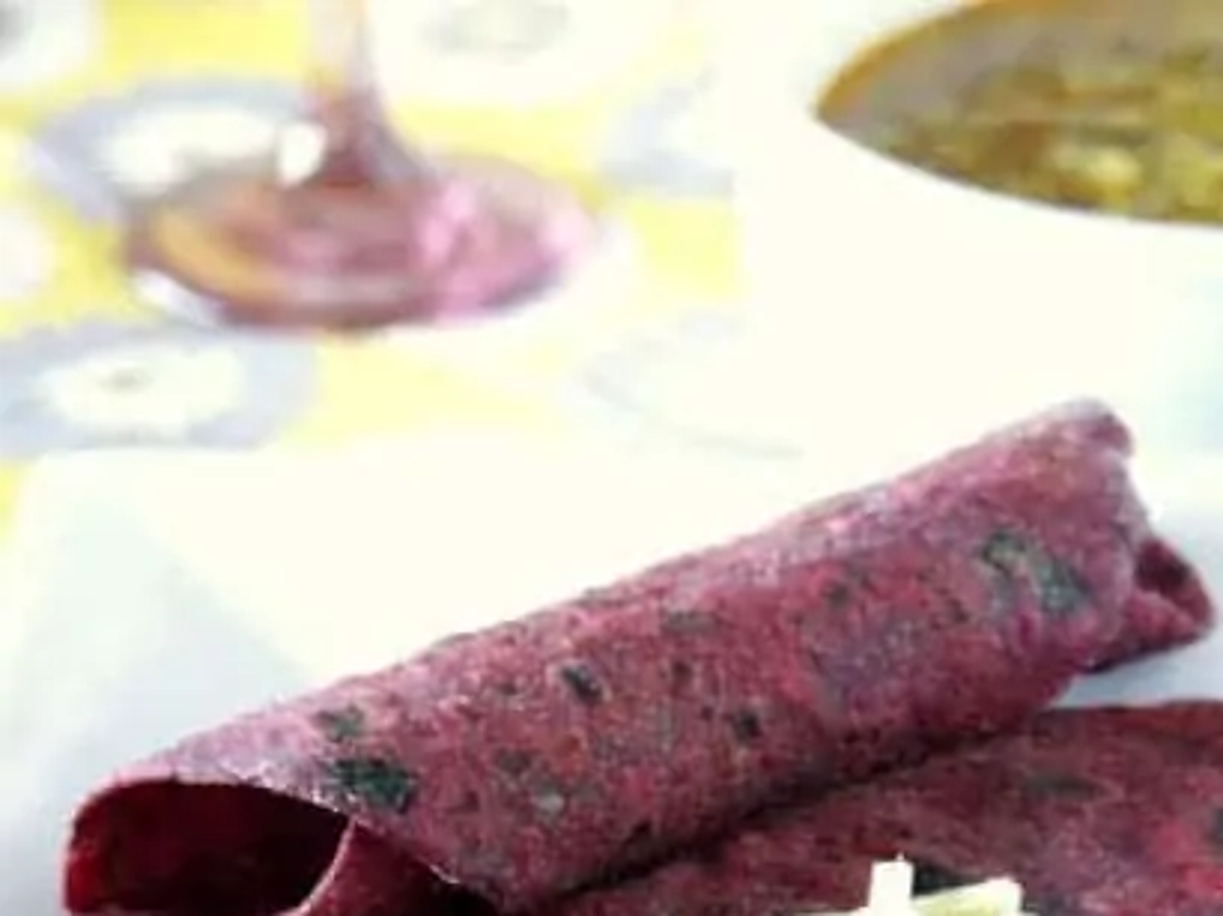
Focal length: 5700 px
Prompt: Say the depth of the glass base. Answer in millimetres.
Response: 926 millimetres, roughly.

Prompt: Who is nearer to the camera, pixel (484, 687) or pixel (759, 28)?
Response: It looks like pixel (484, 687) is nearer.

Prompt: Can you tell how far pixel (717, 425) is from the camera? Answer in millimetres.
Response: 877 millimetres from the camera.

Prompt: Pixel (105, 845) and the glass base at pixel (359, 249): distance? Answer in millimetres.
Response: Looks like 246 millimetres.

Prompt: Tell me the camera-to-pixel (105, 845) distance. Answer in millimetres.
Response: Estimated at 698 millimetres.

